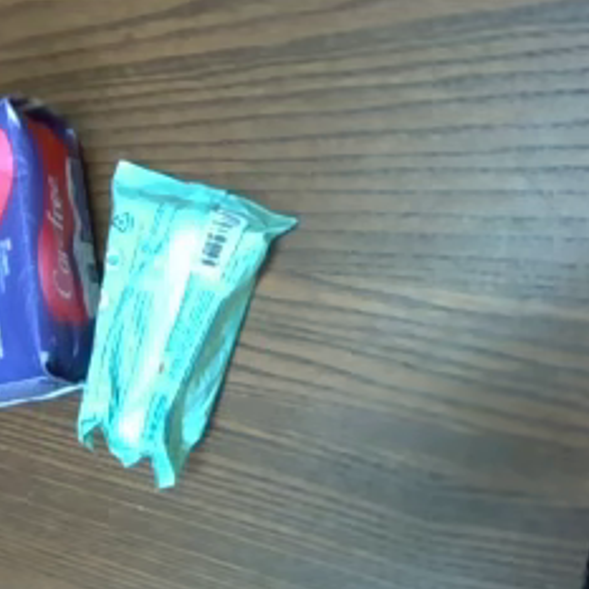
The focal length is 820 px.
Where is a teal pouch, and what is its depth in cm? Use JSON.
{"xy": [193, 236], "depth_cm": 34.9}
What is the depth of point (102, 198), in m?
0.394
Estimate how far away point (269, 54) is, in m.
0.363
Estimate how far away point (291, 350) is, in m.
0.354
